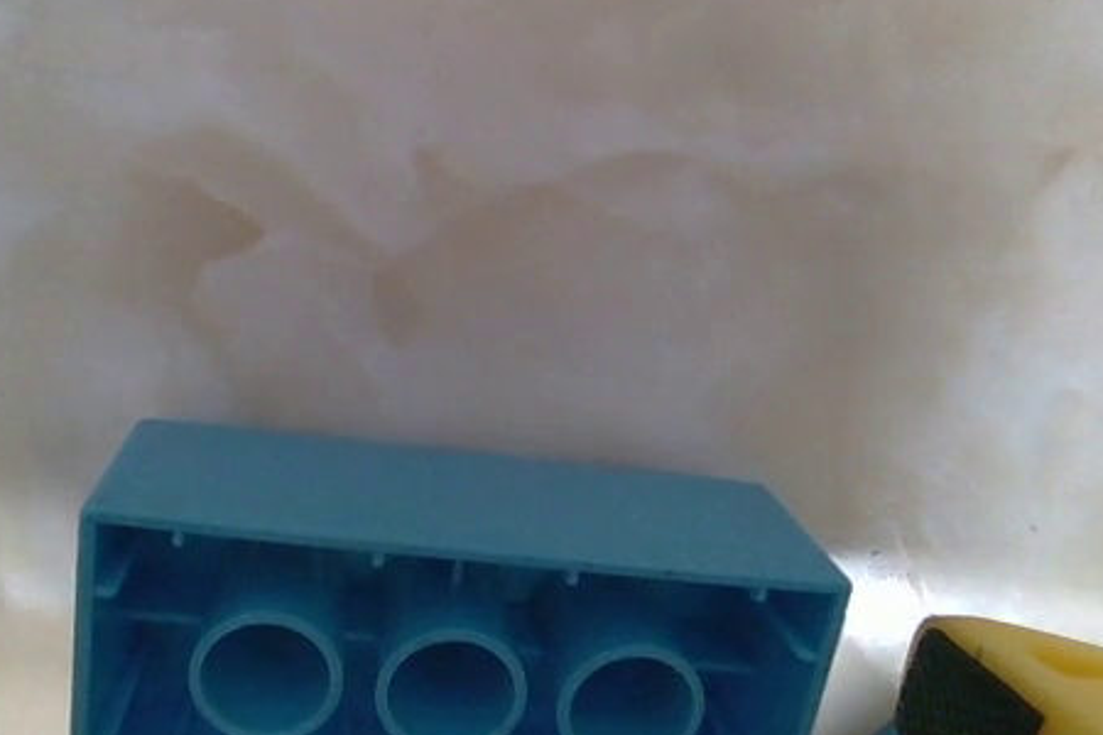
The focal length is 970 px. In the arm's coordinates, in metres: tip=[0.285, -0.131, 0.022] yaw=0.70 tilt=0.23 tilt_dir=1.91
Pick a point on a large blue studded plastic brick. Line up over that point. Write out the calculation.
Large blue studded plastic brick: pixel (363, 648)
Spot straight below the gripper: (428, 658)
Offset right in the picture ≈ -0.007 m
Offset up in the picture ≈ 0.002 m
Picture right, in the arm's axes = (cos(yaw), sin(yaw)) = (cos(0.70), sin(0.70)) = (0.765, 0.644)
Picture up, in the arm's axes = (-sin(yaw), cos(yaw)) = (-0.644, 0.765)
Move = offset right × picture right + offset up × picture up = -0.007 × (0.765, 0.644) + 0.002 × (-0.644, 0.765) = (-0.007, -0.003) m
Target = tip + move = (0.285, -0.131) + (-0.007, -0.003) = (0.278, -0.134) m
Distance to move = √((-0.007)² + (-0.003)²) = 0.008 m
Lined up already (within 0.02 m)? 0.008 < 0.02, so yes
